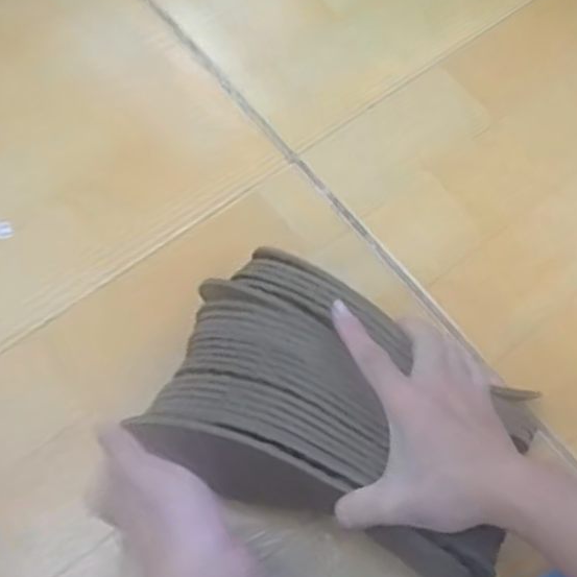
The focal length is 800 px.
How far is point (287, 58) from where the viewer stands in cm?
71.6

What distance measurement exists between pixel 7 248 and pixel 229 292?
0.685ft

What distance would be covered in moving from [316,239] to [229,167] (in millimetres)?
95

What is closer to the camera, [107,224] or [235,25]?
[107,224]

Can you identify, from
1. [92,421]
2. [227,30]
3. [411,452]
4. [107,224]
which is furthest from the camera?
[227,30]

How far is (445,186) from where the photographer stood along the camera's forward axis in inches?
26.13

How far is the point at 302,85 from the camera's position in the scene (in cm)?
70.7

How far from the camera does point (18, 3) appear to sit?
2.414 feet

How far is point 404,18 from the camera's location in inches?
28.00

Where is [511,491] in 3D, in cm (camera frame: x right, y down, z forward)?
(12.0, 11.0, 42.3)

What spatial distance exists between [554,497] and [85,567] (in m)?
0.316

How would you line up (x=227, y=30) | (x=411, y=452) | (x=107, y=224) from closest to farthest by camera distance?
(x=411, y=452)
(x=107, y=224)
(x=227, y=30)

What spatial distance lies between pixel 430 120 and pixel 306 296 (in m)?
0.242

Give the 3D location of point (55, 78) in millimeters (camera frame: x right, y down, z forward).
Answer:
(-194, -179, 711)

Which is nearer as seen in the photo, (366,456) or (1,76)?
(366,456)

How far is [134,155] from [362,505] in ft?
1.186

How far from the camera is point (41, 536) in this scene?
1.870ft

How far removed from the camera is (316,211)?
0.646m

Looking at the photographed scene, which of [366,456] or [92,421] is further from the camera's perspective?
[92,421]

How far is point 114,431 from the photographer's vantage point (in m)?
0.480

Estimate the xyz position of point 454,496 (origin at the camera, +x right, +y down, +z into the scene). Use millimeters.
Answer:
(92, 115, 441)

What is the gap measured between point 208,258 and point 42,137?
0.183 meters

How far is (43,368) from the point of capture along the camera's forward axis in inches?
23.93
